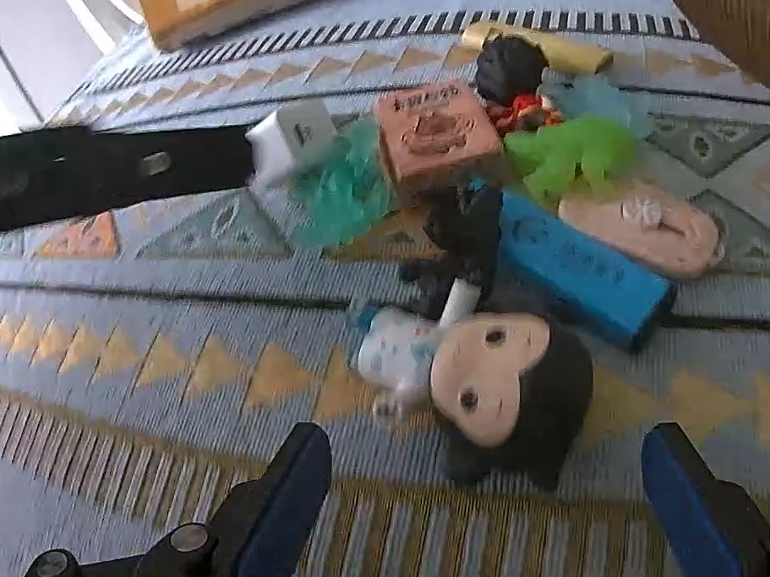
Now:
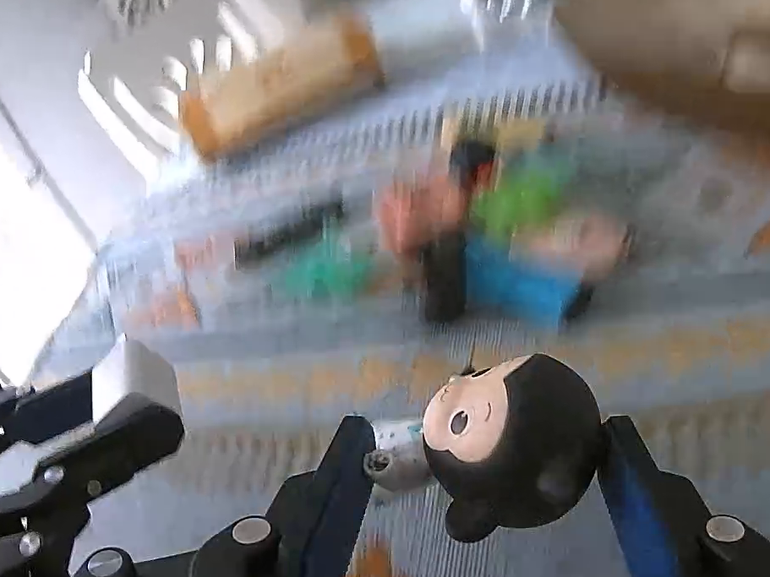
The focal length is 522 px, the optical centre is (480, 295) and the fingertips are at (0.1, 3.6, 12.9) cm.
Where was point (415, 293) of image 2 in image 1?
[415, 259]
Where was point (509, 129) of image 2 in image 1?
[553, 48]
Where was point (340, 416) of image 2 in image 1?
[293, 423]
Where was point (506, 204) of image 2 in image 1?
[553, 149]
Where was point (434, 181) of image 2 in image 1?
[452, 98]
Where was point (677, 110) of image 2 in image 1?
[757, 77]
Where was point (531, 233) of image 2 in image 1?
[587, 204]
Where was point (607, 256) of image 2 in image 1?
[694, 260]
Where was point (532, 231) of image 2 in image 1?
[588, 202]
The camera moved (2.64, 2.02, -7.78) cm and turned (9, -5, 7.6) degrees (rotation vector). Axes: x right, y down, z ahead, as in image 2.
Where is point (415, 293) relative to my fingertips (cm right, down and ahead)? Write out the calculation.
In image 1: (415, 259)
Lens distortion: small
With the camera's turn undone = (415, 259) rotated by (-9, 5, -7.6) degrees = (462, 347)
Disparity in y = 347 - 293 = 54 px
Pixels from centre = 347 - 295 = 52 px
Depth = (focal length * move down - pixels from centre * move ahead) / disparity = (522 * 2.02 - 52 * (-7.78)) / 54 = (1054.44 - (-404.56)) / 54 = 1459 / 54 = 27.0 cm
Right of the camera = (x - centre x) * depth / focal length = (415 - 480) * 27.0 / 522 = -3.4 cm
Down from the camera = (y - centre y) * depth / focal length = (293 - 295) * 27.0 / 522 = -0.1 cm
From the fingertips = (right, down, depth) - fingertips = (-3.4, -0.1, 27.0) - (0.1, 3.6, 12.9) = (-3.5, -3.7, 14.1) cm
Would the fingertips close on that exact spot? no
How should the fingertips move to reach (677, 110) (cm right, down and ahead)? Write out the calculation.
In image 1: (757, 77)
Lens distortion: too large to triangulate
Depth ≈ 25.5 cm
Right of the camera ≈ 10.6 cm
Down from the camera ≈ -10.0 cm
From the fingertips = (right, down, depth) - fingertips = (10.6, -10.0, 25.5) - (0.1, 3.6, 12.9) = (10.5, -13.6, 12.6) cm
Would the fingertips close on that exact spot? no
